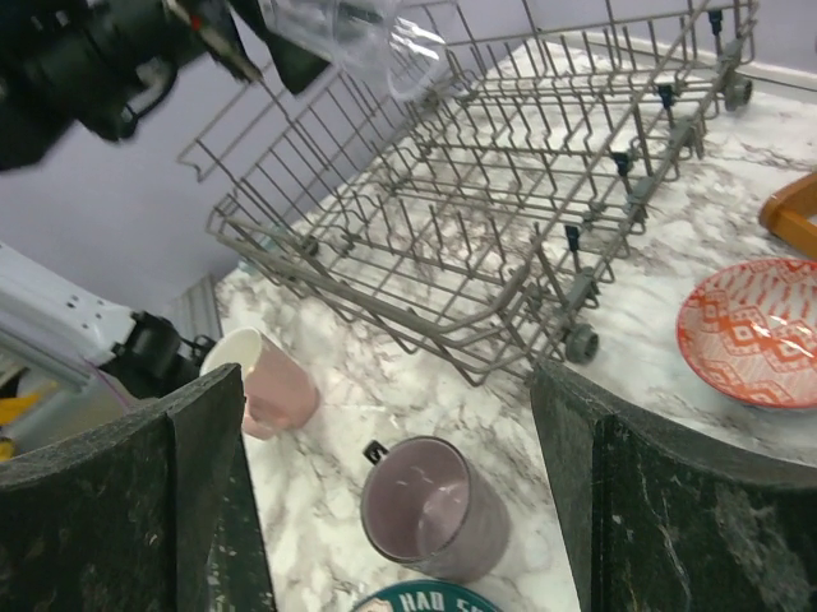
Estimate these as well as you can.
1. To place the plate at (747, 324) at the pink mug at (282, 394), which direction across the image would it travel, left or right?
left
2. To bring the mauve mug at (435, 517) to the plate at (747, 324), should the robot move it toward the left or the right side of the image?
right
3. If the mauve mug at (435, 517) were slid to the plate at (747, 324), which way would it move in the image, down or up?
up
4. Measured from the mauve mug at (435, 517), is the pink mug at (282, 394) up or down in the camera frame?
up
